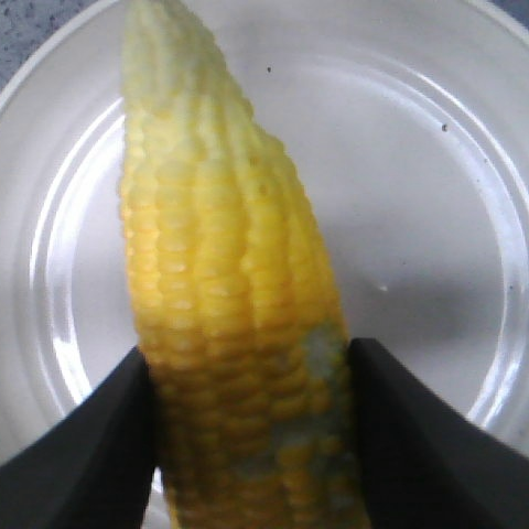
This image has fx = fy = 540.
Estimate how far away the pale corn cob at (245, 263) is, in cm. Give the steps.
Real span: about 3.7 cm
Opposite edges: (129, 283), (325, 251)
Apparent span = sqrt((325 - 129)^2 + (283 - 251)^2) = 199 px
Depth = focal length * real span / apparent span = 540 * 3.7 / 199 = 10.0 cm
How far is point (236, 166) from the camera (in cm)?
9.8
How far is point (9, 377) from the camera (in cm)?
16.3
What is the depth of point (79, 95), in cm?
15.3
